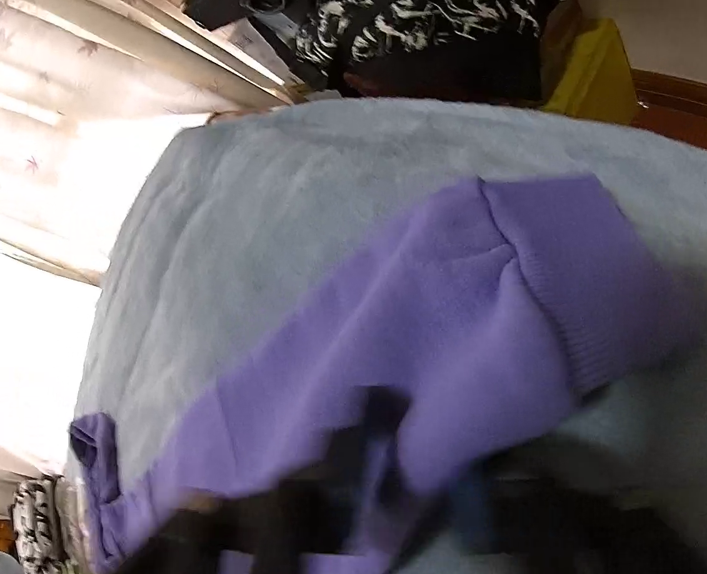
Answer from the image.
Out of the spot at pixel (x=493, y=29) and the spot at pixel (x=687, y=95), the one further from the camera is the spot at pixel (x=687, y=95).
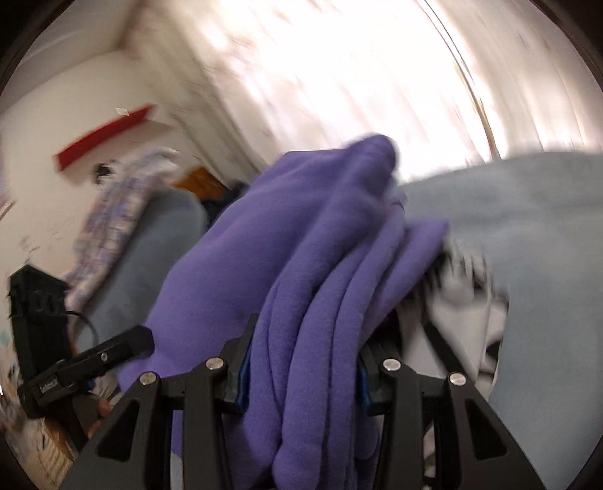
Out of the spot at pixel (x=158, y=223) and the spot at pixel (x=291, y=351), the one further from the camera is the spot at pixel (x=158, y=223).
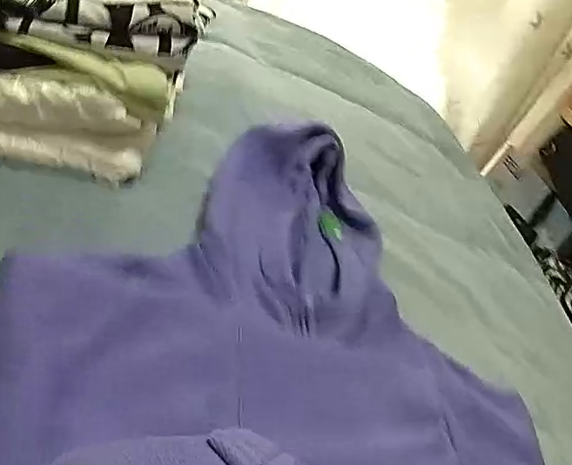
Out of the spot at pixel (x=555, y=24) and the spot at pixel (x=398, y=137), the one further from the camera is the spot at pixel (x=555, y=24).
